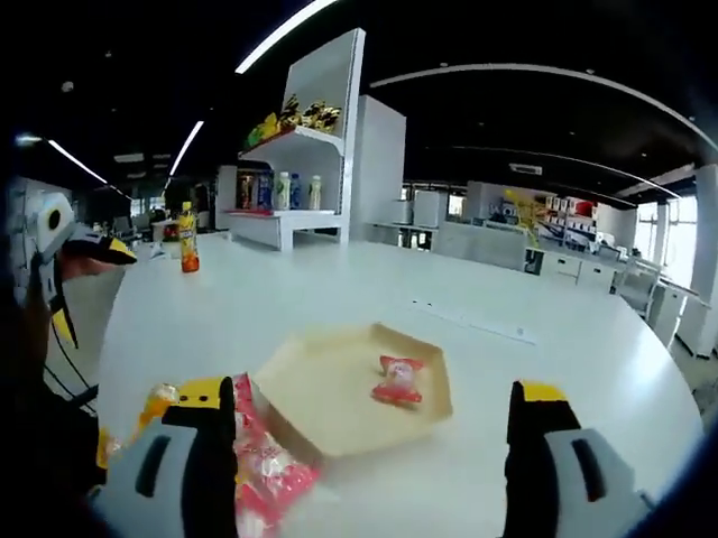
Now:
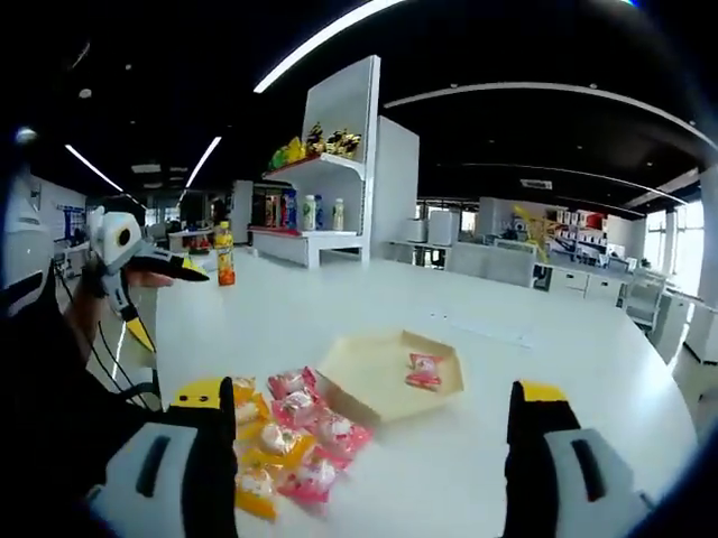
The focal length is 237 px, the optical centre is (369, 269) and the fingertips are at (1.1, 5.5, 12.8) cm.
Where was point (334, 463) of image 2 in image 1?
[266, 512]
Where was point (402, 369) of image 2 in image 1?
[369, 378]
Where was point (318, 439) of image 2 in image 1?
[248, 476]
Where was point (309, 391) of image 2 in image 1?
[241, 409]
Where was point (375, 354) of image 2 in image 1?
[335, 358]
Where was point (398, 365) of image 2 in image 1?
[365, 373]
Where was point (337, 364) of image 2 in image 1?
[280, 373]
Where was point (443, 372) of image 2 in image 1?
[425, 384]
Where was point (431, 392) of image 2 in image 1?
[407, 413]
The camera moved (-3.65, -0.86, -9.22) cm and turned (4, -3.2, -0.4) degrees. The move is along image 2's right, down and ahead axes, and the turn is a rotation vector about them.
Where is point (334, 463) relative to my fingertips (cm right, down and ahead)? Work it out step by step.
Match in image 1: (266, 512)
Lens distortion: too large to triangulate
Depth ~ 16.0 cm
Right of the camera ~ -3.2 cm
Down from the camera ~ 17.6 cm
From the fingertips = (right, down, depth) - fingertips = (-3.2, 17.6, 16.0) - (1.1, 5.5, 12.8) = (-4.3, 12.1, 3.2) cm
Between the fingers? no
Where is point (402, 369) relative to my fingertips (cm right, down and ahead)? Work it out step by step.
Match in image 1: (369, 378)
Lens distortion: small
Without the rotation = (369, 378) rotated by (-4, 3.2, 0.4) degrees = (382, 399)
Shift in y = 399 - 369 = 30 px
Pixels from centre = 399 - 269 = 130 px
Depth = (focal length * move down - pixels from centre * move ahead) / shift = (237 * (-0.86) - 130 * (-9.22)) / 30 = (-203.82 - (-1198.6)) / 30 = 994.78 / 30 = 33.2 cm
Right of the camera ~ 4.9 cm
Down from the camera ~ 15.0 cm
From the fingertips = (right, down, depth) - fingertips = (4.9, 15.0, 33.2) - (1.1, 5.5, 12.8) = (3.8, 9.5, 20.4) cm
Between the fingers? no
